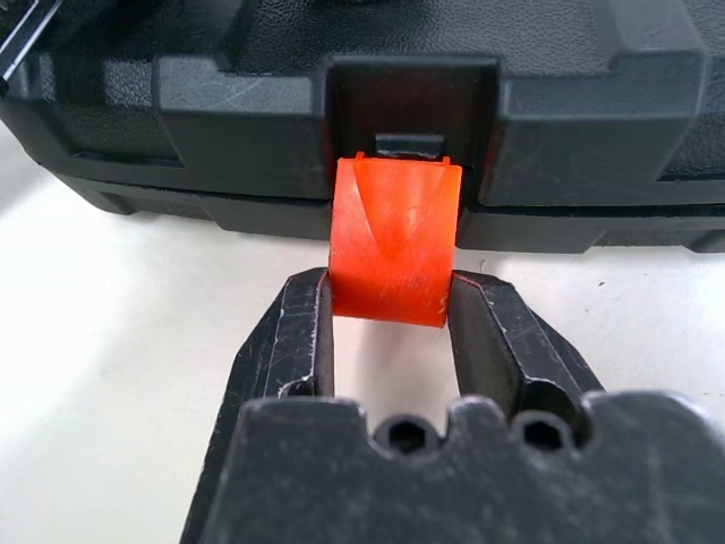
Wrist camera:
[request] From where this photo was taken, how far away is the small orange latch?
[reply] 0.097 meters
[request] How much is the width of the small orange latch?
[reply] 0.027 meters
